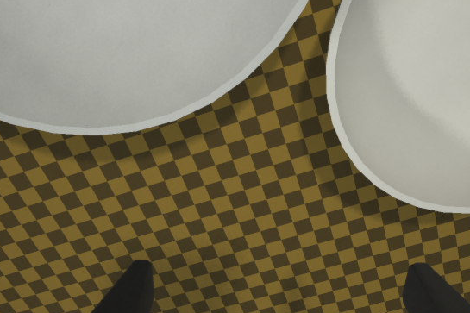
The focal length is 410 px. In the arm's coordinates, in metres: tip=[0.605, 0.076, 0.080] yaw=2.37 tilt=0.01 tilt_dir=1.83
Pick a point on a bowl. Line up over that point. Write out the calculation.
Bowl: at (430, 73)
Spot straight below the gripper: (258, 119)
Gap right in the picture ≈ 0.073 m
Gap up in the picture ≈ 0.022 m
Picture right, in the arm's axes = (cos(yaw), sin(yaw)) = (cos(2.37), sin(2.37)) = (-0.717, 0.697)
Picture up, in the arm's axes = (-sin(yaw), cos(yaw)) = (-0.697, -0.717)
Move = gap right × picture right + gap up × picture up = 0.073 × (-0.717, 0.697) + 0.022 × (-0.697, -0.717) = (-0.068, 0.035) m
Target = tip + move = (0.605, 0.076) + (-0.068, 0.035) = (0.537, 0.111) m
Distance to move = √((-0.068)² + 0.035²) = 0.076 m
Lined up before moving (within 0.02 m)? 0.076 ≥ 0.02, so no
